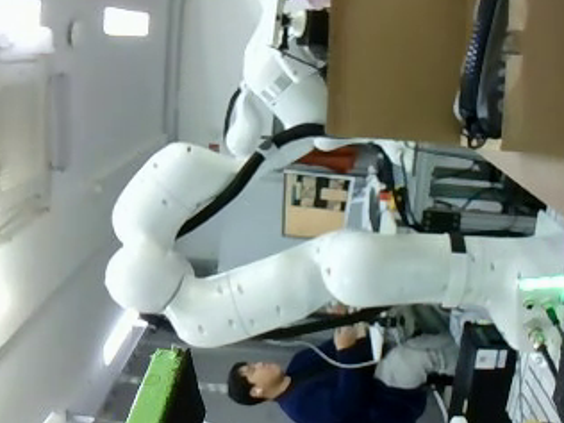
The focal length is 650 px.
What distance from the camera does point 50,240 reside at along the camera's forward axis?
359.9cm

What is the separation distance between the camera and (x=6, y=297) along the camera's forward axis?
3074 mm

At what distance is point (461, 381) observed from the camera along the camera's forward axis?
7.691 feet

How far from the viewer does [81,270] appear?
4.108m

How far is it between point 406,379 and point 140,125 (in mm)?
3290

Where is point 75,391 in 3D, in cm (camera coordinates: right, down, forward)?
(-135.0, 116.8, 400.0)

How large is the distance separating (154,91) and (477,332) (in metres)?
3.870

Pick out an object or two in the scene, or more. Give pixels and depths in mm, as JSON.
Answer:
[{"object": "box", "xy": [538, 52], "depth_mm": 668}]

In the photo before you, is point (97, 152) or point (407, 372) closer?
point (407, 372)

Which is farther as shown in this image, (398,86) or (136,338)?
(136,338)

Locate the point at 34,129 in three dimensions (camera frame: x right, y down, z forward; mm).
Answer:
(-1331, -429, 3319)

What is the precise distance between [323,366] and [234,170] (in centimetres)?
210.6

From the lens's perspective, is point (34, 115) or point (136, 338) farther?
point (136, 338)

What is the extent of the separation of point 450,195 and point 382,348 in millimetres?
720

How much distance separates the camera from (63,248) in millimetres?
3774

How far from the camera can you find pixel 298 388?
2998mm

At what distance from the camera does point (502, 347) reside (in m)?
2.281

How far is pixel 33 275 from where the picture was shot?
3388mm
